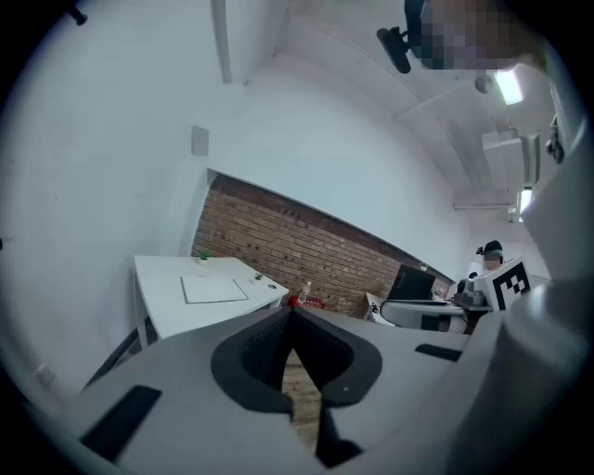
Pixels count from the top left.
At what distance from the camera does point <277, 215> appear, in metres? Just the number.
1.297
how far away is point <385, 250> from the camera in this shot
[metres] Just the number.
1.653
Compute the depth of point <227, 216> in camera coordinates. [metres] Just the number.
1.194
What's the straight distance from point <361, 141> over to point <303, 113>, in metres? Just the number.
0.642
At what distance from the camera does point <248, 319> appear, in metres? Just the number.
0.080
